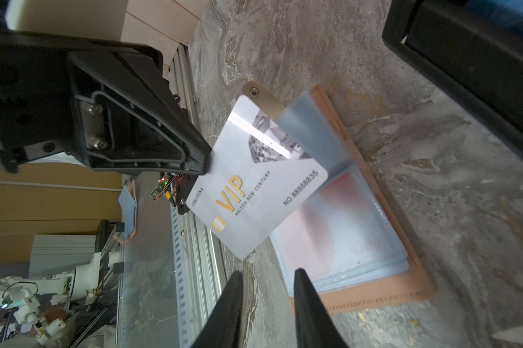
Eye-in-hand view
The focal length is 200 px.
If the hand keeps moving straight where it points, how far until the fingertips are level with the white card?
25 millimetres
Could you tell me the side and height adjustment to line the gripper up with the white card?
4 millimetres left, 40 millimetres up
